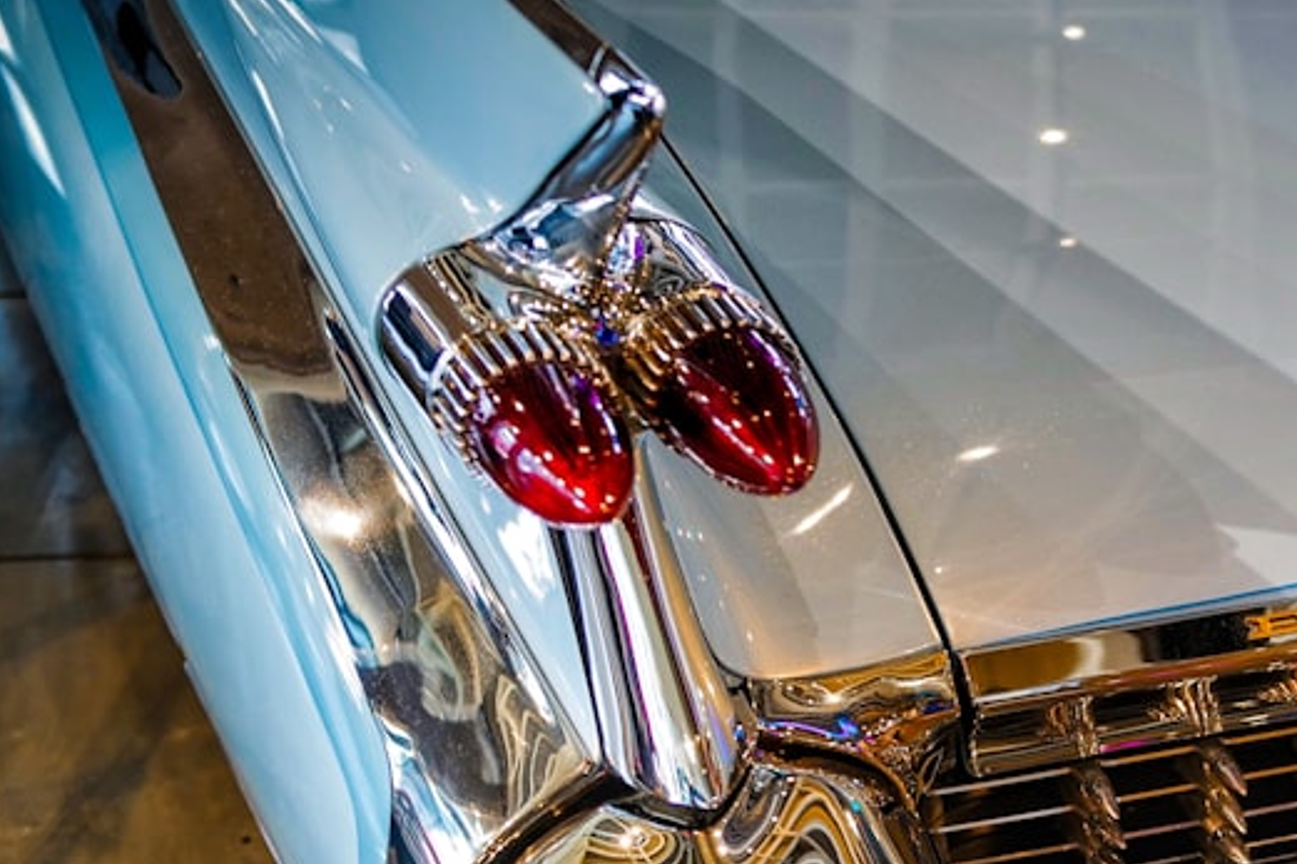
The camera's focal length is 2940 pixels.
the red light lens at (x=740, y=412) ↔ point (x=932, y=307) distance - 0.36 m
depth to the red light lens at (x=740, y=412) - 1.32 m
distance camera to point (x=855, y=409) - 1.59 m
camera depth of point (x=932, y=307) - 1.67 m
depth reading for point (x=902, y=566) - 1.53 m
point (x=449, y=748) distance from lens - 1.43 m
